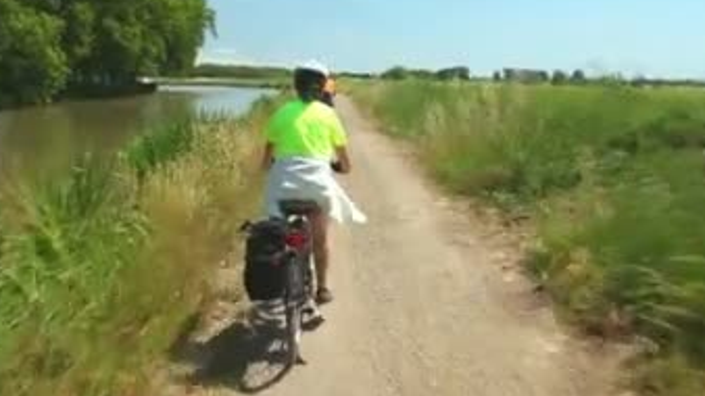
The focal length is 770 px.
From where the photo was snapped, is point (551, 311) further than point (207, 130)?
No

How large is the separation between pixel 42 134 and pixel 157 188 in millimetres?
1309

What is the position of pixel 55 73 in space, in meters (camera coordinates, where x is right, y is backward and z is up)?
(-20.21, -51.46, 8.43)

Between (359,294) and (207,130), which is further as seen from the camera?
(207,130)

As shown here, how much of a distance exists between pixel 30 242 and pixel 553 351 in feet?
12.7

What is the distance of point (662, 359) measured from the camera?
5.22m

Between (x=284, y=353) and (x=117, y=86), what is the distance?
74.9m

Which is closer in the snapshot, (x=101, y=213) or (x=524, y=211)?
(x=101, y=213)

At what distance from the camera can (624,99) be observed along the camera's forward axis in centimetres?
1713

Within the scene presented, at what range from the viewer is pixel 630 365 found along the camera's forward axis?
212 inches

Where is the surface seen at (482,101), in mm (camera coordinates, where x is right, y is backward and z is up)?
(3256, -19762, 2429)

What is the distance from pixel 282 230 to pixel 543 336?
2287 mm

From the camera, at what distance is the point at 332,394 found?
4.96m

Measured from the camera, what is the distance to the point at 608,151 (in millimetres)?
14181

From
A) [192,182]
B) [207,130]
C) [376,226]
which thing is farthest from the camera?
[207,130]

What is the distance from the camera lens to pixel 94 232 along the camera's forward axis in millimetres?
6070

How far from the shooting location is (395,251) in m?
9.28

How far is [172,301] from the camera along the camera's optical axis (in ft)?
19.7

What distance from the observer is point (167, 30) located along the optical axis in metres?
76.7

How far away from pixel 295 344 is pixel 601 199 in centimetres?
503

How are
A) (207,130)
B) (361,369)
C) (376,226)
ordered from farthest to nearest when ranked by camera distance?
(207,130)
(376,226)
(361,369)

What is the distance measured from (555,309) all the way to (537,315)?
0.63 feet

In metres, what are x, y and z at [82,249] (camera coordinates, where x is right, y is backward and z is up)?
(-2.06, -5.74, -0.39)
